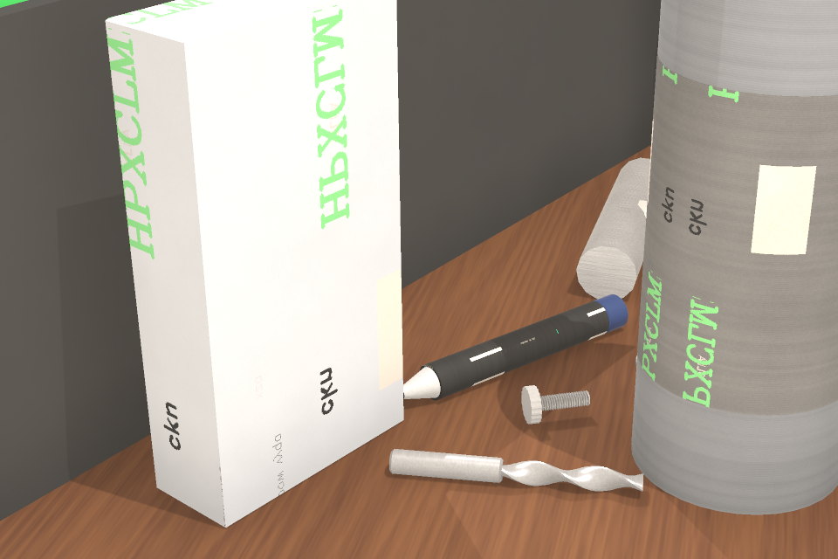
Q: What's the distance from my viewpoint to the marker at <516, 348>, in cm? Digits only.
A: 56.4
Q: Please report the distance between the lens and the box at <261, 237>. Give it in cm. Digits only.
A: 44.9
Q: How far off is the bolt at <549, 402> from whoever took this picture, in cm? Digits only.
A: 53.3
